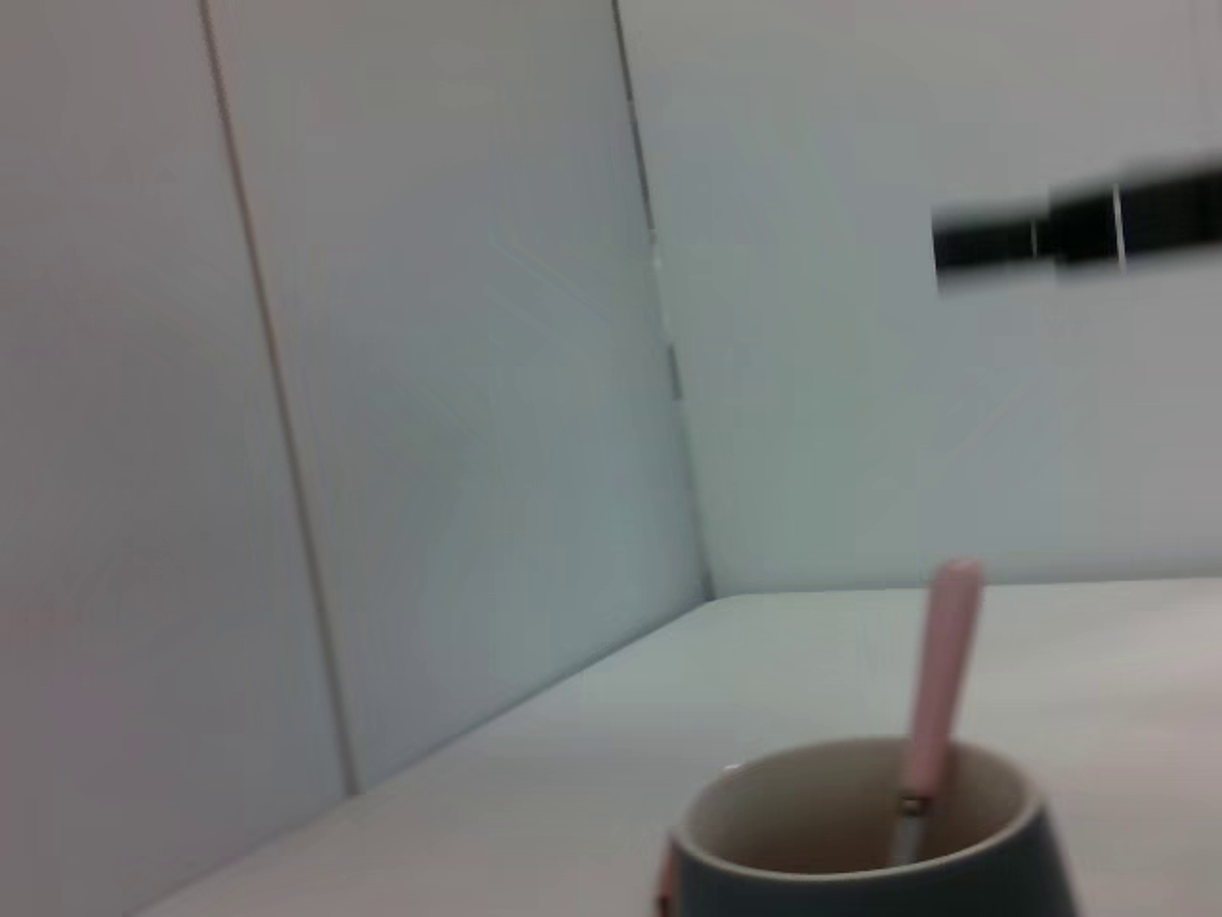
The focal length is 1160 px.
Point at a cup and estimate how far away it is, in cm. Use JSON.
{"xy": [787, 835], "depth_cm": 28.5}
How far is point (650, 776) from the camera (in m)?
0.550
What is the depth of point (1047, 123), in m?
0.738
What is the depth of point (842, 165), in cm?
81.8
